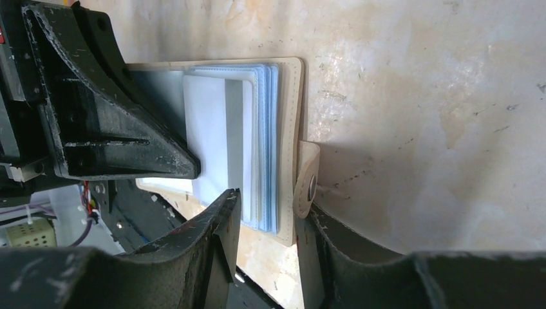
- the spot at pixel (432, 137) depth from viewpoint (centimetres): 10
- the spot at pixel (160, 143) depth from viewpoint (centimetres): 18
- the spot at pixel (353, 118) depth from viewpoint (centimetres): 12
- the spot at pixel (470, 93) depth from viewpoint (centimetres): 9
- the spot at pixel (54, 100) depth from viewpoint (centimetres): 16
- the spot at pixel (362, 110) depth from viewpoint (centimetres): 12
